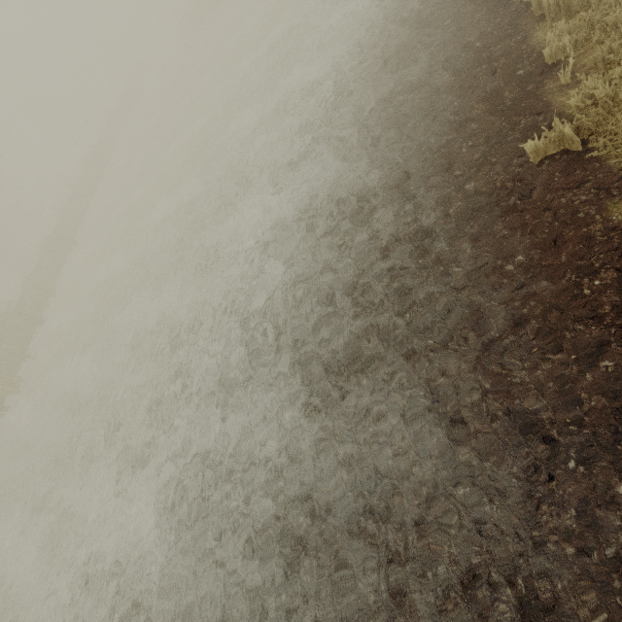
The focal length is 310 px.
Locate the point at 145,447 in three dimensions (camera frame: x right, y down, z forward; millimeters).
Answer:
(-3417, 2816, 6414)

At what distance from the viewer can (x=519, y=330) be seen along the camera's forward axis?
2.97 metres

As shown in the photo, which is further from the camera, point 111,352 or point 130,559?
point 111,352

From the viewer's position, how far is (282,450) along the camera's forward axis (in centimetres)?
421

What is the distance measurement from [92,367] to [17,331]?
13.1 meters

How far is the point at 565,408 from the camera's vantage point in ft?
8.37

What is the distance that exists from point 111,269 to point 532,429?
636 inches

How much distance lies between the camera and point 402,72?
5.82 metres

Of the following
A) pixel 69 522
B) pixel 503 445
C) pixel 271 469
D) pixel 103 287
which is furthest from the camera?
pixel 103 287

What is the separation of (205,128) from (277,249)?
10.8 m

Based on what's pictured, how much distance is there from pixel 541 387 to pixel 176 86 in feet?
99.1

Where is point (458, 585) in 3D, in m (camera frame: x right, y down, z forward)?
(1.21, 2.25, 2.55)

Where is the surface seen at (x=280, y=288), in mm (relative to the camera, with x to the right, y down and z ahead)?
(-556, -415, 5645)

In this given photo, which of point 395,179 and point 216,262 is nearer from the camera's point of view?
point 395,179

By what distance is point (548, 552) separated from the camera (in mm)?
2305

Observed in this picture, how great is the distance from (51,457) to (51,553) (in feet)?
10.5

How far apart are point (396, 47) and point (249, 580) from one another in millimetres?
9334

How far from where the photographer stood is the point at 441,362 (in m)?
3.31

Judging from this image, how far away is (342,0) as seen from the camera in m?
9.24

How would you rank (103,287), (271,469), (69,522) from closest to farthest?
(271,469) < (69,522) < (103,287)

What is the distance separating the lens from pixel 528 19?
438 cm

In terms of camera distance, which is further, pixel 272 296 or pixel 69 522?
pixel 69 522
